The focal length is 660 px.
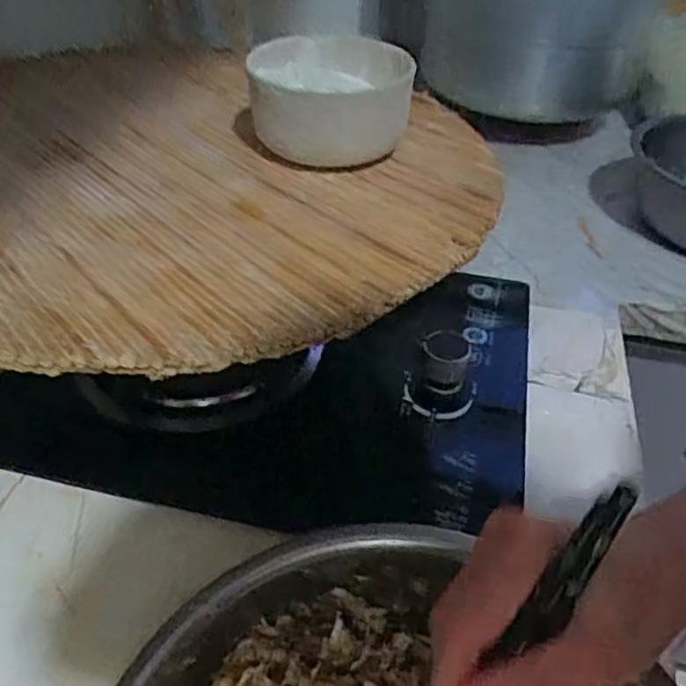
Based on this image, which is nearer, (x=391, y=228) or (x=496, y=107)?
(x=391, y=228)

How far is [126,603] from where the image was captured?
0.40 metres

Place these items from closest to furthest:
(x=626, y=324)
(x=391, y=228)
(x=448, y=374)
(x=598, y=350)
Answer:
(x=391, y=228) → (x=448, y=374) → (x=598, y=350) → (x=626, y=324)

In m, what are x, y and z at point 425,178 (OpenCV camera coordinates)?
(0.053, -0.106, 0.424)

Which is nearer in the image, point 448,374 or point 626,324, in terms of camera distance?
point 448,374

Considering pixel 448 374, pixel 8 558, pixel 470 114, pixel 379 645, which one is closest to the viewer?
pixel 379 645

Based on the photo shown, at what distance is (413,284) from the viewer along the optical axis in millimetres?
335

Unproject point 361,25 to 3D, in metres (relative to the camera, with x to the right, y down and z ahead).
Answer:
(0.027, -0.462, 0.954)

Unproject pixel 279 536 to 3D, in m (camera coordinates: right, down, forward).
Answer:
(-0.041, 0.126, 0.426)

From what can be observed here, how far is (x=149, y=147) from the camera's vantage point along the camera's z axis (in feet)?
1.44

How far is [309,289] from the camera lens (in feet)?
1.07

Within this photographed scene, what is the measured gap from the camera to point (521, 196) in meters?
0.81

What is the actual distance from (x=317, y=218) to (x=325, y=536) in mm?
178

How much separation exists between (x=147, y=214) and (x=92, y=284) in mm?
68

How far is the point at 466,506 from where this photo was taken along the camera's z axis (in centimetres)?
46.4

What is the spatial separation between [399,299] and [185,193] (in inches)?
6.16

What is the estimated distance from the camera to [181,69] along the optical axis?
0.57 meters

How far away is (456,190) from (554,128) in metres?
0.56

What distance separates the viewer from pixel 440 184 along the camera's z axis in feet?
1.37

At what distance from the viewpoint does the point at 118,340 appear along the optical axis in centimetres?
29.4

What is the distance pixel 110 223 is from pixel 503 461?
0.32 metres

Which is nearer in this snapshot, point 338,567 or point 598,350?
point 338,567

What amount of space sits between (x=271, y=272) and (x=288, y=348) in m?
0.05
